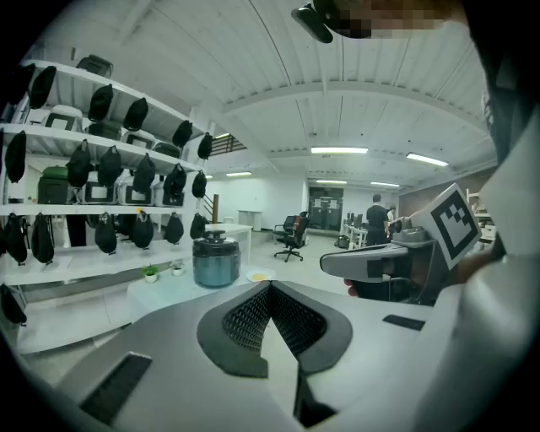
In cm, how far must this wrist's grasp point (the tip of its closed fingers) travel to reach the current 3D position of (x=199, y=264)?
58.4

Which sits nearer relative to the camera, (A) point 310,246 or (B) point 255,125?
(B) point 255,125

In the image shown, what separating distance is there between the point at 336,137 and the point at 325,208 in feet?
9.92

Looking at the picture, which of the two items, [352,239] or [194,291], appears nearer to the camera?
[194,291]

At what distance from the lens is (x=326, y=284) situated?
1836 millimetres

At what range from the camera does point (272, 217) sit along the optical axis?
475.4cm

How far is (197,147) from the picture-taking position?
4.515 feet

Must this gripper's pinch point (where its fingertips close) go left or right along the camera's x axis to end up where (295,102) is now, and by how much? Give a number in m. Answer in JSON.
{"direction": "right", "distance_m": 0.448}

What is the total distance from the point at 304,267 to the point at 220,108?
11.196 ft

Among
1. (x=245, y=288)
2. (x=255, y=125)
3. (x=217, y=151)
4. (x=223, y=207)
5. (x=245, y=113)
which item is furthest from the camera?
(x=223, y=207)

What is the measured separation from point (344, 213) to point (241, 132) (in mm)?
4622

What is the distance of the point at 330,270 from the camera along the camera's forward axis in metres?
0.12

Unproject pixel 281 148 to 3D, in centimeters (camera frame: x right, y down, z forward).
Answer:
(37.0, -200.5, 338.1)

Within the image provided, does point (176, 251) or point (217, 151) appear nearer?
point (176, 251)

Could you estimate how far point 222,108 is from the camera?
1.78 meters

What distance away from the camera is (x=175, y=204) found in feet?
3.69

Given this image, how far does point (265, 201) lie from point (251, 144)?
2331 millimetres

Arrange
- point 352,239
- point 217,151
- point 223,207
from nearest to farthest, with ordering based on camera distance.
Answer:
point 352,239, point 217,151, point 223,207

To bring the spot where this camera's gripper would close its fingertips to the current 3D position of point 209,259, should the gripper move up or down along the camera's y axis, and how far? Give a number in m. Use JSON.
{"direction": "down", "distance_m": 0.139}

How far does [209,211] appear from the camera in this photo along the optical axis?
4.82 m

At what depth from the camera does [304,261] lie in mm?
2813

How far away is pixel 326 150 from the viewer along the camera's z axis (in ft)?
8.00

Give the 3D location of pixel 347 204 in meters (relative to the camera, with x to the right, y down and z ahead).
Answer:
(3.198, -0.543, 4.704)

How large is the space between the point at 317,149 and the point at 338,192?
3.02 meters

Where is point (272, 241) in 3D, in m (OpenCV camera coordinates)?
(0.154, 0.824, 4.358)

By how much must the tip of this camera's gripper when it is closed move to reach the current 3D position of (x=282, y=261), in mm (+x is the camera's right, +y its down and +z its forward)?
(292, 909, 2580)

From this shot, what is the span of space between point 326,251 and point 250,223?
2822 mm
